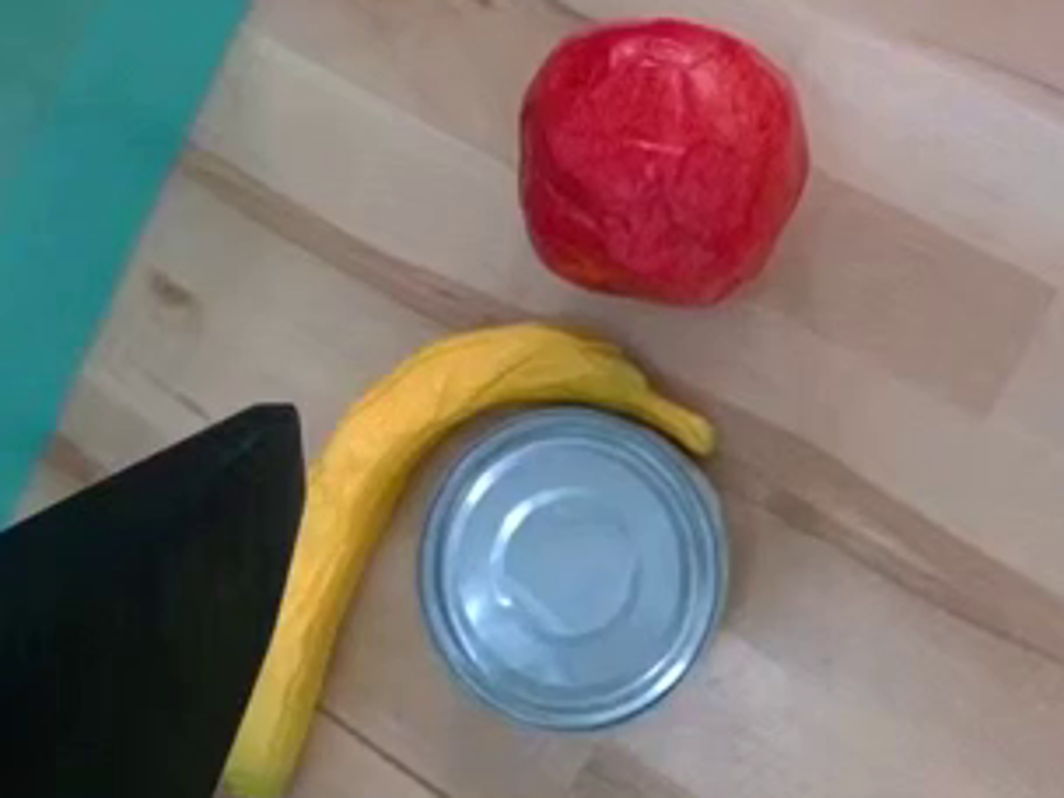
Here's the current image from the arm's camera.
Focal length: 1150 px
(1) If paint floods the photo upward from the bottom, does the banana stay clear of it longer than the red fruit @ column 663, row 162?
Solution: no
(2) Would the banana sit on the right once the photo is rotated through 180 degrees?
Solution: yes
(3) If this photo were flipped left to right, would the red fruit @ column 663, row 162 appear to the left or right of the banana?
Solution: left
